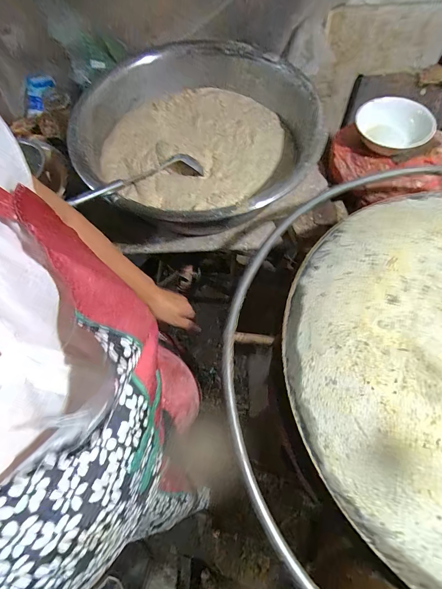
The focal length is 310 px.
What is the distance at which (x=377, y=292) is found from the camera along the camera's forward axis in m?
0.511

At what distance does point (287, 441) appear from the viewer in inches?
40.92

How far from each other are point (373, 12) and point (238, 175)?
0.590m

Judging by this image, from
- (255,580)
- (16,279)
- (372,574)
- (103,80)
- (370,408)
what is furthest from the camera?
(103,80)

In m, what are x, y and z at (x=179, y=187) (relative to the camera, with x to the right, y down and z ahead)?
(-0.107, -0.273, 0.805)

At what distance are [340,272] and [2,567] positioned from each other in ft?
1.695

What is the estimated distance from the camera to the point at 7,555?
0.162 meters

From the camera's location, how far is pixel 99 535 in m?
0.199

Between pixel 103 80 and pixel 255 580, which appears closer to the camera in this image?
pixel 255 580

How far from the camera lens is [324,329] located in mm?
492

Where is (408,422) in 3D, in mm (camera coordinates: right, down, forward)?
(254, 174, 427)

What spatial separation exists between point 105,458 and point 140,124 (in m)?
0.906

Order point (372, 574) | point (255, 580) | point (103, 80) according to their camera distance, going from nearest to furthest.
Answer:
point (372, 574) < point (255, 580) < point (103, 80)

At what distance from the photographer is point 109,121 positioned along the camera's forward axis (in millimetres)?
843

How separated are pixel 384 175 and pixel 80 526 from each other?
74.7 cm

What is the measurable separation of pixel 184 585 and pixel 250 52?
1.616 m

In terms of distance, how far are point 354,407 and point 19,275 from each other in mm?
431

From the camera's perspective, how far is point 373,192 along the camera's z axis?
2.623 feet

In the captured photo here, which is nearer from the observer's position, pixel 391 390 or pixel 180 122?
pixel 391 390

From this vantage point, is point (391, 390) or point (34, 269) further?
point (391, 390)

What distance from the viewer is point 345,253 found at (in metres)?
0.547

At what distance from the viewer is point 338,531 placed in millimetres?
854

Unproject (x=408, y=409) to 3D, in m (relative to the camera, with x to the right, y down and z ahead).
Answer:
(0.259, 0.158, 0.434)
